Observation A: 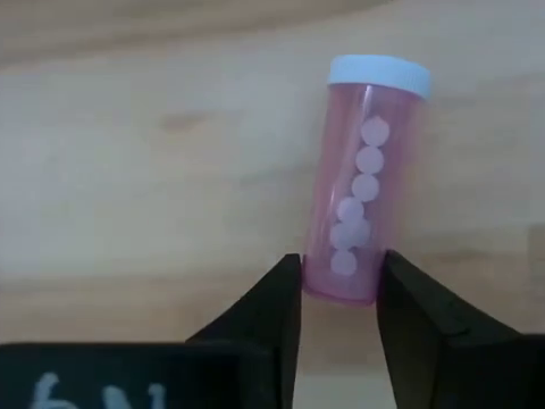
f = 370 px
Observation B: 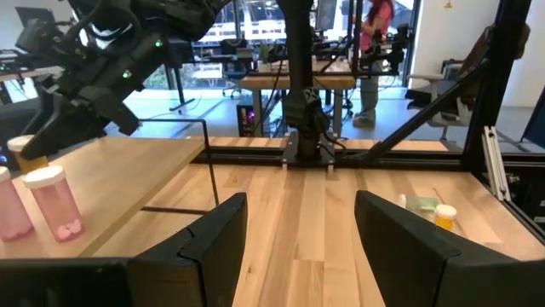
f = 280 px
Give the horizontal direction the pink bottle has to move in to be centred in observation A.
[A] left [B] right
A
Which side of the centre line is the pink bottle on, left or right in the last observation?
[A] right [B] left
B
